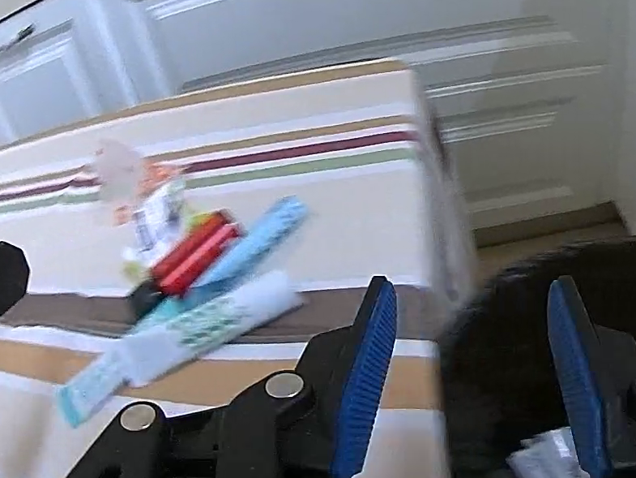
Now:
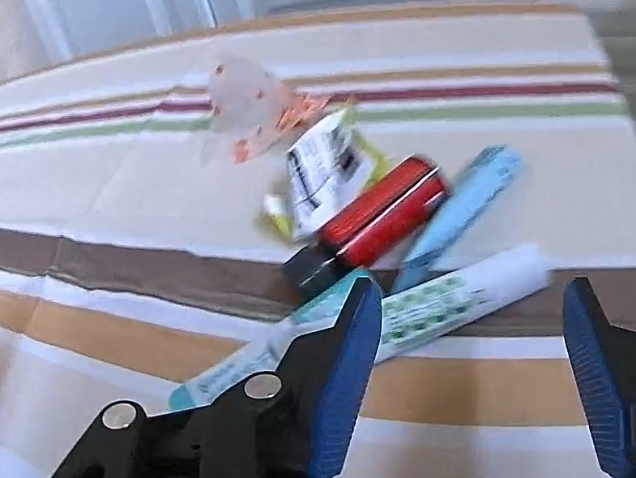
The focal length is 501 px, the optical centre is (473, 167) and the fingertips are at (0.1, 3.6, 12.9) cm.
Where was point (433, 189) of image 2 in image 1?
[228, 235]
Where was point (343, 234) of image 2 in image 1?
[163, 272]
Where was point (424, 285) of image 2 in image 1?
[207, 304]
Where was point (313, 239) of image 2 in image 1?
[147, 277]
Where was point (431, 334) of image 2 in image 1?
[215, 341]
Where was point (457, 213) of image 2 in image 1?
[241, 252]
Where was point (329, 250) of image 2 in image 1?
[157, 284]
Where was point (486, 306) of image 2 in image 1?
[253, 319]
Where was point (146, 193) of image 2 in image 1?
[55, 252]
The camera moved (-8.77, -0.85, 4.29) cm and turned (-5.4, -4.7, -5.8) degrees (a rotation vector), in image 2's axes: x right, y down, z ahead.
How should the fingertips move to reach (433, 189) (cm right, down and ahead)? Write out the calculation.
Match in image 1: (228, 235)
Lens distortion: too large to triangulate
Estimated depth ≈ 19.2 cm
Right of the camera = (x − centre x) × depth ÷ focal length = (433 − 473) × 19.2 ÷ 501 = -1.5 cm
Down from the camera = (y − centre y) × depth ÷ focal length = (189 − 167) × 19.2 ÷ 501 = 0.8 cm
From the fingertips = (right, down, depth) − fingertips = (-1.5, 0.8, 19.2) − (0.1, 3.6, 12.9) = (-1.6, -2.8, 6.3) cm
Between the fingers? no
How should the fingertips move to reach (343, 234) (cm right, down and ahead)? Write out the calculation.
Match in image 1: (163, 272)
Lens distortion: too large to triangulate
Estimated depth ≈ 17.3 cm
Right of the camera = (x − centre x) × depth ÷ focal length = (343 − 473) × 17.3 ÷ 501 = -4.5 cm
Down from the camera = (y − centre y) × depth ÷ focal length = (234 − 167) × 17.3 ÷ 501 = 2.3 cm
From the fingertips = (right, down, depth) − fingertips = (-4.5, 2.3, 17.3) − (0.1, 3.6, 12.9) = (-4.6, -1.3, 4.4) cm
Between the fingers? no
